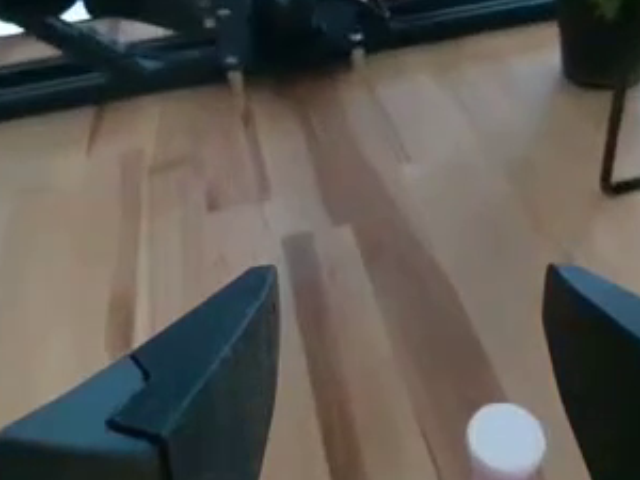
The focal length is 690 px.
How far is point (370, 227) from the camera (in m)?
0.429
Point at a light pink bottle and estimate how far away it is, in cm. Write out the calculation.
Position in the image: (506, 442)
Edges: (472, 476), (534, 476)
Size in the image = 534 - 472 = 62 px
True size: about 2.2 cm
Distance from the camera = focal length * true size / size in the image = 690 * 2.2 / 62 = 24.5 cm
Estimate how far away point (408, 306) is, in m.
0.374
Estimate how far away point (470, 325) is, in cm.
36.0
